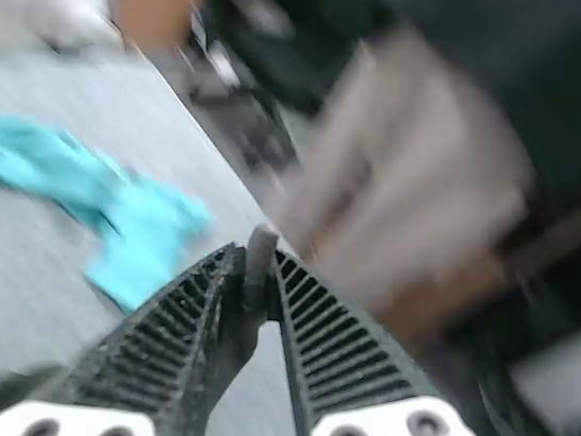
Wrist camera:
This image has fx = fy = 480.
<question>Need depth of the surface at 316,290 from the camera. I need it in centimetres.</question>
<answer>12</answer>
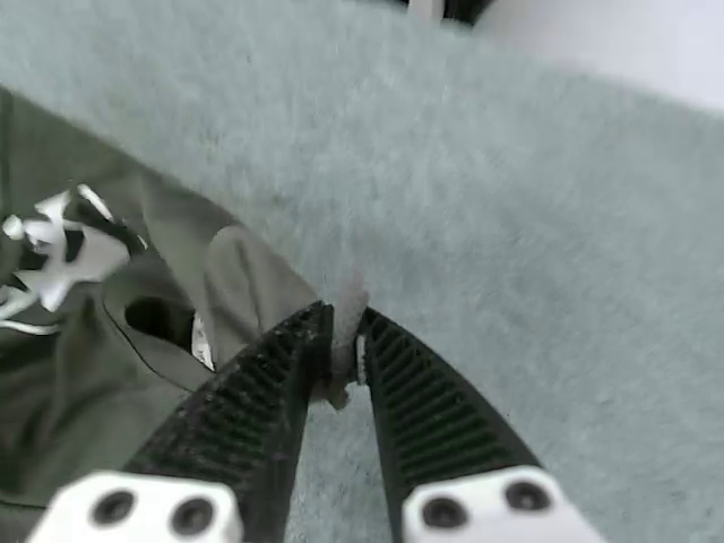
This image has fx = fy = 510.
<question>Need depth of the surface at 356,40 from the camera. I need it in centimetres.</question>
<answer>35</answer>
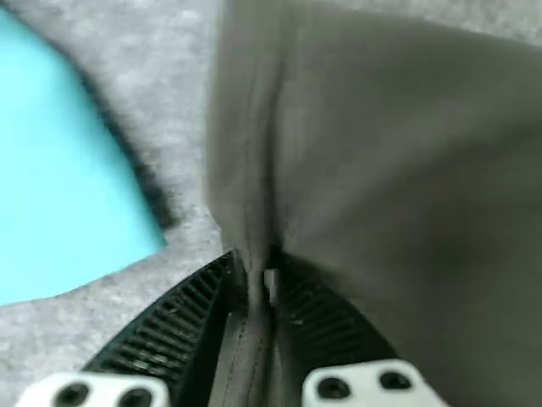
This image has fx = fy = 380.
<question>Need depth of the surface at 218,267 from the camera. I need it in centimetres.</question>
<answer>11</answer>
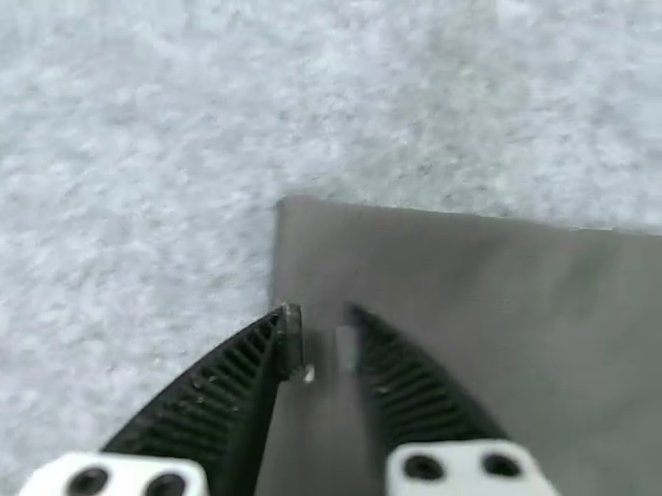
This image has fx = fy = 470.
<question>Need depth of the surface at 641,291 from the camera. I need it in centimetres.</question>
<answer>16</answer>
